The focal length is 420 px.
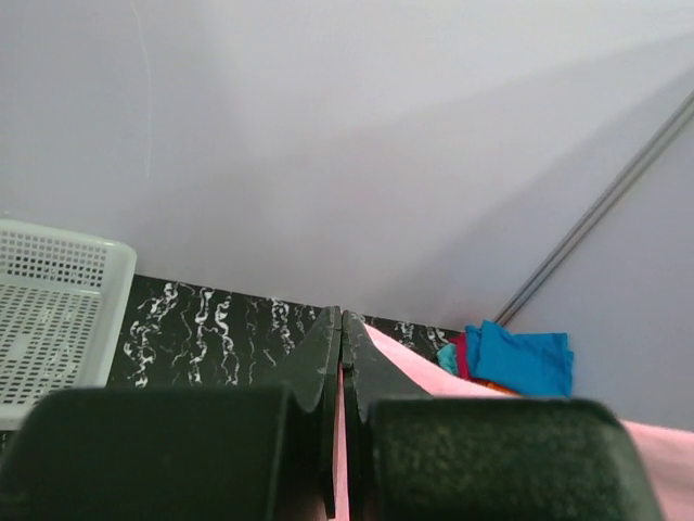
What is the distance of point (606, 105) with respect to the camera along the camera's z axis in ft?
2.761

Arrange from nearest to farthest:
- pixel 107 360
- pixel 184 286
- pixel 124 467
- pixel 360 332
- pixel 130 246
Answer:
pixel 124 467
pixel 360 332
pixel 107 360
pixel 130 246
pixel 184 286

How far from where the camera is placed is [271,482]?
0.114 feet

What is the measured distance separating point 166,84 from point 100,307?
403 millimetres

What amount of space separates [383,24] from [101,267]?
63.2 cm

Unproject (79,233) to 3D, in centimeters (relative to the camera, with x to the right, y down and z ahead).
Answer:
(-46.6, -5.3, 72.6)

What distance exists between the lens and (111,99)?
2.077 ft

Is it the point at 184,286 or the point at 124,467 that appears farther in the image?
the point at 184,286

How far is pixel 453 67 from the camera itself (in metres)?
0.720

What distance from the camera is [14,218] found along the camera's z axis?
718 mm

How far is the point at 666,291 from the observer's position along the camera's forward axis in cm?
86.0

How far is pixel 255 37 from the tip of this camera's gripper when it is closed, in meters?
0.609

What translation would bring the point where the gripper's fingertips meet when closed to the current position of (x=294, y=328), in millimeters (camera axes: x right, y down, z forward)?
(-118, 121, 784)

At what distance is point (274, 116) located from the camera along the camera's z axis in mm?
706

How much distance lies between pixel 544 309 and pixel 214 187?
870mm

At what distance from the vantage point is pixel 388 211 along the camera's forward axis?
88.8 centimetres

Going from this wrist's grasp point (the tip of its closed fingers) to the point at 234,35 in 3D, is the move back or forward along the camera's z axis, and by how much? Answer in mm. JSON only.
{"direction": "forward", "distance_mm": 466}

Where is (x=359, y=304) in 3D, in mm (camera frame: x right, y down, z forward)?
(27, 99, 1059)

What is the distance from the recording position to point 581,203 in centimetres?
100.2

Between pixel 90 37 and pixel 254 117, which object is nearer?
pixel 90 37

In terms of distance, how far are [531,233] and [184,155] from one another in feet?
2.620

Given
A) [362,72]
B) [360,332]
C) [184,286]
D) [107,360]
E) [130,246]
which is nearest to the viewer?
[360,332]

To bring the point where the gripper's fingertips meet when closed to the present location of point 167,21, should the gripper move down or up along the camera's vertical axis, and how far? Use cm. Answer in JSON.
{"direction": "up", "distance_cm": 36.0}

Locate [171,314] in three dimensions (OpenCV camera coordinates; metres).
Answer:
(-0.341, 0.096, 0.814)

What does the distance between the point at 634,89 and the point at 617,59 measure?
0.093 m

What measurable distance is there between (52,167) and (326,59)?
476 millimetres

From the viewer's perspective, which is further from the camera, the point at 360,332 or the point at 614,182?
the point at 614,182
